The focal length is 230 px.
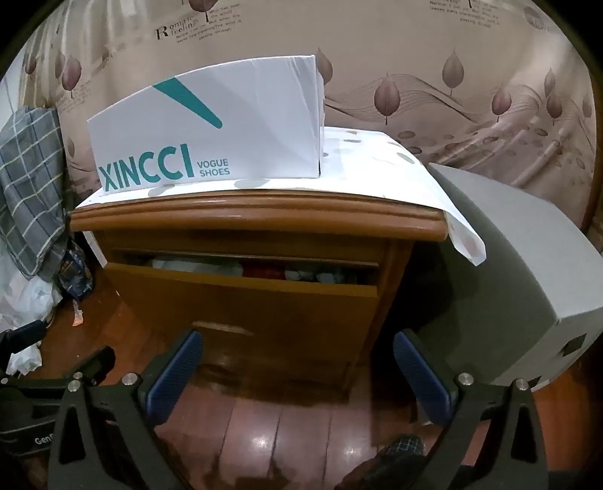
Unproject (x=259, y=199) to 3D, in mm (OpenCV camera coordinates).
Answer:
(-30, -48, 180)

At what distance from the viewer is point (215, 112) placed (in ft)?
0.542

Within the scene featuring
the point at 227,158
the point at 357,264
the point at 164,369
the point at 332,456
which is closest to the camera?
the point at 164,369

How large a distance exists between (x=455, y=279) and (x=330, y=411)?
0.389 meters

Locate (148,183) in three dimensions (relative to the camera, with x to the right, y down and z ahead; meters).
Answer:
(-0.174, -0.089, 0.219)

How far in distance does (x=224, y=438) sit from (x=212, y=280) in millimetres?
408

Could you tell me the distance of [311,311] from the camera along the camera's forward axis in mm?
263

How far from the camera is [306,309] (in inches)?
10.24

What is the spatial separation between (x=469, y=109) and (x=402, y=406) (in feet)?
2.346

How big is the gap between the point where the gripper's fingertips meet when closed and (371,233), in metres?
0.092

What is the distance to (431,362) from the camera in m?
0.075

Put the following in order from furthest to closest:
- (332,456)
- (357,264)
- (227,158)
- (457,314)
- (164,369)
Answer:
(332,456)
(457,314)
(357,264)
(227,158)
(164,369)

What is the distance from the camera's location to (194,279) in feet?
0.845

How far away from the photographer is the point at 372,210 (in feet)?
0.559

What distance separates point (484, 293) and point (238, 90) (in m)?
0.354

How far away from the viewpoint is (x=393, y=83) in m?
0.360

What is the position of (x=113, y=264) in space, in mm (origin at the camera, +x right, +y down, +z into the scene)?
(-282, 7, 273)

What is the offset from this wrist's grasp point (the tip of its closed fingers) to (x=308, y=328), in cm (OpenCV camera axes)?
(1.2, 5.1, 15.8)

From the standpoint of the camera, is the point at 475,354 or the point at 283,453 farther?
the point at 283,453

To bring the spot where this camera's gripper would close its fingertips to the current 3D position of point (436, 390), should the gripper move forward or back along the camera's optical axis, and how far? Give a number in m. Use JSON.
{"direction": "back", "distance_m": 0.066}

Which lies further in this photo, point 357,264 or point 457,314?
point 457,314

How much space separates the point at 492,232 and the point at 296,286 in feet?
0.842

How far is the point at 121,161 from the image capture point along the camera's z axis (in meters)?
0.201

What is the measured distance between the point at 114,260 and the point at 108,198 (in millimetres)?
124

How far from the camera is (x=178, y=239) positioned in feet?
0.782

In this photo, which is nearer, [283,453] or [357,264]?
[357,264]

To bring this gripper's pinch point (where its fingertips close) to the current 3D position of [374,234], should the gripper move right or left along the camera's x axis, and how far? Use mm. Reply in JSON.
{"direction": "right", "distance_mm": 59}
